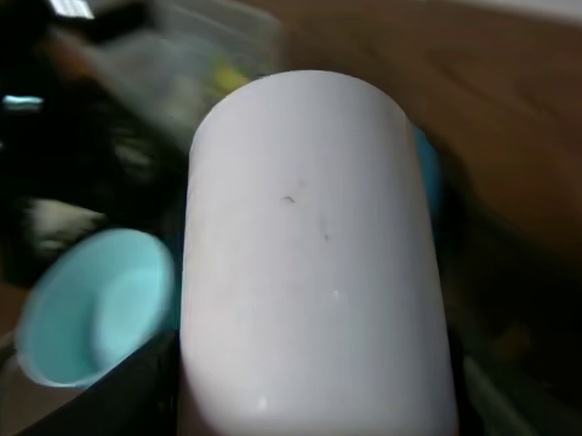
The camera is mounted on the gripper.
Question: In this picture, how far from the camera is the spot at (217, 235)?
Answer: 8.6 centimeters

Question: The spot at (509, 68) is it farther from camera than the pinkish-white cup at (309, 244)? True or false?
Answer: True

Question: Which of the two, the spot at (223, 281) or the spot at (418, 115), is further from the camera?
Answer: The spot at (418, 115)

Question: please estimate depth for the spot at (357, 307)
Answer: 7.5 centimeters

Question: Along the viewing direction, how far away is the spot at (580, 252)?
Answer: 25.0 centimeters

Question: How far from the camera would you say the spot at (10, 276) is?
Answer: 38.4 centimeters

